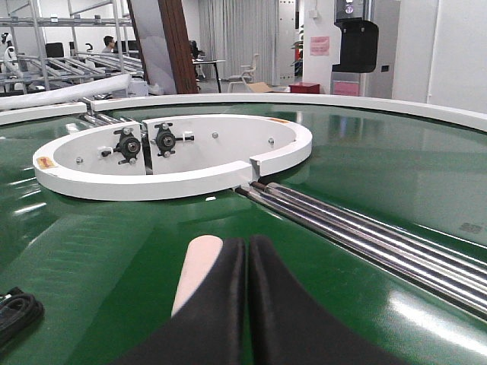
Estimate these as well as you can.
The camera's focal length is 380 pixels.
Measured along the approach axis, the fingertips are short of the slim beige brush at [195, 266] by 0.199 metres.
The slim beige brush at [195, 266] is positioned to the gripper's left.
